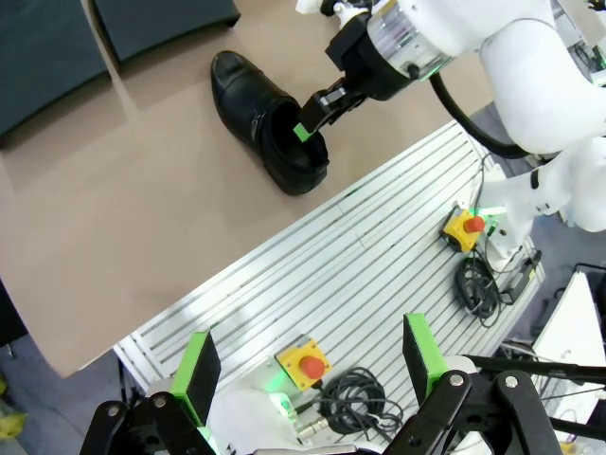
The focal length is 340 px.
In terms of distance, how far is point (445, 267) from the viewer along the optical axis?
0.803 metres

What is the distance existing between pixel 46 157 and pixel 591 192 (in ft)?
3.129

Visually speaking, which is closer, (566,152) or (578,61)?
(566,152)

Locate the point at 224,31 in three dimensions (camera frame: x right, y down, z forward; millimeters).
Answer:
(-147, -367, 540)

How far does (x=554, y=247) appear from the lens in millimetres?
2166

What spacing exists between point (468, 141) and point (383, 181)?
0.346m

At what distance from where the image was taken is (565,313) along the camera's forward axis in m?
0.829

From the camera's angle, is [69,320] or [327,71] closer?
[69,320]

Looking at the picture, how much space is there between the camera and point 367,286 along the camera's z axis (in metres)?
0.725

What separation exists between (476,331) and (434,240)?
11.17 inches

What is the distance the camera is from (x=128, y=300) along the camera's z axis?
439mm

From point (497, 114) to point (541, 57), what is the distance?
2320 millimetres

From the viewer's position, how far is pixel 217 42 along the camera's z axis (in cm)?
53.3

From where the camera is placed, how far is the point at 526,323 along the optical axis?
1.923m

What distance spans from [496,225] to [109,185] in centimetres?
86.5

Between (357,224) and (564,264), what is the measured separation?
246.4cm

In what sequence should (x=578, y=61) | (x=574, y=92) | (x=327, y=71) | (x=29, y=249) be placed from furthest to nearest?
(x=578, y=61) > (x=327, y=71) > (x=29, y=249) > (x=574, y=92)

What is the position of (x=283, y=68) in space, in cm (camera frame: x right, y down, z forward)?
(-4.0, -29.6, 57.0)

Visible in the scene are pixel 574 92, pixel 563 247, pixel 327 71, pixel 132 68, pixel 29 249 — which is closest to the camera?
pixel 574 92

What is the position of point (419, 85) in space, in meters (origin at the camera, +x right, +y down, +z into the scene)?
(0.249, -0.323, 0.677)

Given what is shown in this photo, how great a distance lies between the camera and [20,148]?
0.398m

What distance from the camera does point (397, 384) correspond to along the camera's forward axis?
0.720 m

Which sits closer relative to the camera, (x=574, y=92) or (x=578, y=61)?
(x=574, y=92)
